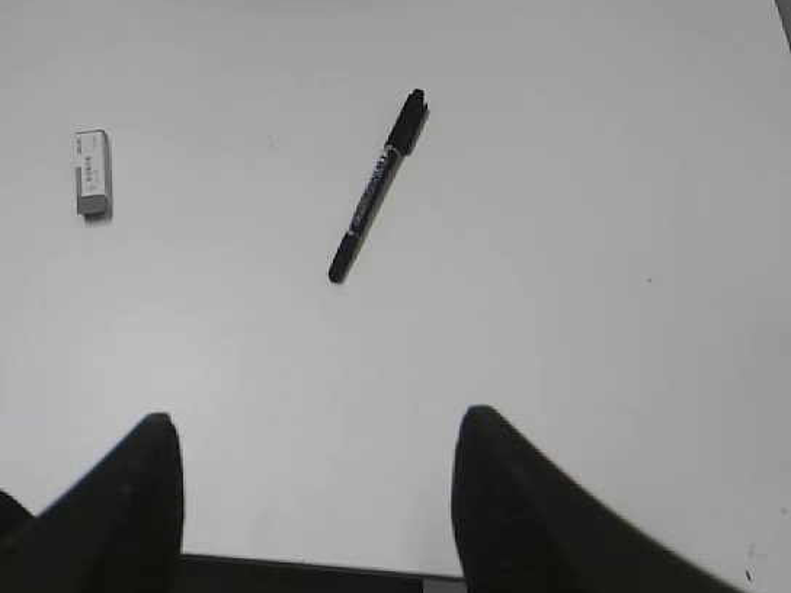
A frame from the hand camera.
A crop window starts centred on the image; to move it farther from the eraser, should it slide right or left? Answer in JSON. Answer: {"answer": "right"}
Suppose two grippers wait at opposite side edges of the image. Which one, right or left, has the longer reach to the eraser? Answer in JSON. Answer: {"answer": "right"}
